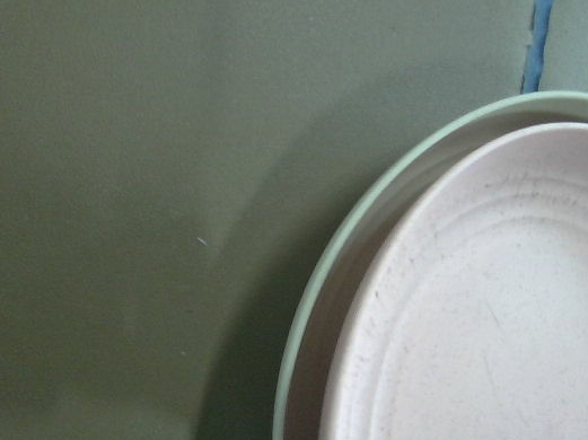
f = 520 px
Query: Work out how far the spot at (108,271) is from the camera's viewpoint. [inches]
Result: 6.5
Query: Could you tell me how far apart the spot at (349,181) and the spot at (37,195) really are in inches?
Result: 4.1
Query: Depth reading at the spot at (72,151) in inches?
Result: 6.3
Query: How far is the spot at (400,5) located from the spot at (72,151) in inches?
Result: 5.1
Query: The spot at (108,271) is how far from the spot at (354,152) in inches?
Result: 3.7
